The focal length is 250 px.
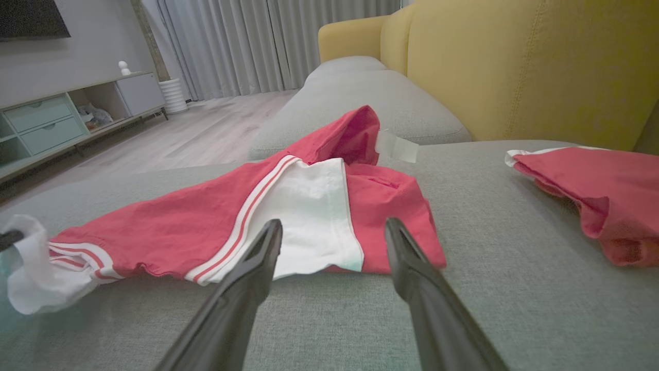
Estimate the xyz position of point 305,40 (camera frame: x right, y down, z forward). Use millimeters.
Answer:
(-313, -2084, 3160)

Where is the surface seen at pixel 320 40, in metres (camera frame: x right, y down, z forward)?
(-0.095, -1.653, 2.515)

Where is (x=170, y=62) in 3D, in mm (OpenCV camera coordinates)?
(-2074, -1872, 3236)

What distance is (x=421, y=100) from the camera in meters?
0.76

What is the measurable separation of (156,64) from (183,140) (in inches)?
60.71

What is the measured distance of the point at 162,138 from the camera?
6.951 ft

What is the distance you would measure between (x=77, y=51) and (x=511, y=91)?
3.24m

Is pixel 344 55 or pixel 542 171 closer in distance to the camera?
pixel 542 171

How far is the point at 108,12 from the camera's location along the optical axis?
2384 millimetres

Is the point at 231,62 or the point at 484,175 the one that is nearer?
the point at 484,175

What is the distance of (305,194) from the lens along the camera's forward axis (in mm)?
240

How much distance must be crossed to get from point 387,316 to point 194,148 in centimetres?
197.1

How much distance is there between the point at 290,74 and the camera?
337.1 cm

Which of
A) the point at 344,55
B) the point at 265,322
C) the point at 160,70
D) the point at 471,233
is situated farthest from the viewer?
the point at 160,70

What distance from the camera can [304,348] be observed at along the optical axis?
163 mm

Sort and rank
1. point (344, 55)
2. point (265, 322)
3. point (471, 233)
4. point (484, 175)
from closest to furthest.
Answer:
point (265, 322)
point (471, 233)
point (484, 175)
point (344, 55)

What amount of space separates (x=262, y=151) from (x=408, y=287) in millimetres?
598

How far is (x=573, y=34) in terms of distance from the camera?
1.327ft

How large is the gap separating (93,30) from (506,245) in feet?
11.58

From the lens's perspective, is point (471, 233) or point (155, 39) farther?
point (155, 39)

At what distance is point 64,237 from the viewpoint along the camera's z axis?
0.25 meters

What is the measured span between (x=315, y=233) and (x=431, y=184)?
16.0 centimetres

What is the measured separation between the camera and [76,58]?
2.09 meters
